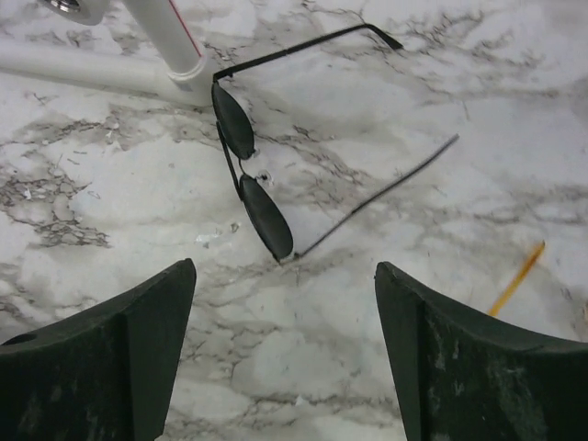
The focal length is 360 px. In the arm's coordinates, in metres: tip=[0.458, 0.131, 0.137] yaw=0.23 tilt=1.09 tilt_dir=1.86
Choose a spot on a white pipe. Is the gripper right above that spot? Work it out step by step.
White pipe: at (175, 42)
Going straight down, the gripper lands at: (309, 284)
Offset right in the image ≈ -0.072 m
Offset up in the image ≈ 0.143 m
Image right, in the arm's axes = (cos(yaw), sin(yaw)) = (cos(0.23), sin(0.23)) = (0.974, 0.228)
Image up, in the arm's axes = (-sin(yaw), cos(yaw)) = (-0.228, 0.974)
Move = offset right * image right + offset up * image up = -0.072 * (0.974, 0.228) + 0.143 * (-0.228, 0.974) = (-0.103, 0.123) m
Goal = tip + move = (0.458, 0.131) + (-0.103, 0.123) = (0.355, 0.254) m
Length of the move = sqrt((-0.103)^2 + 0.123^2) = 0.160 m
Lined up (within 0.02 m)? 0.160 >= 0.02, so no
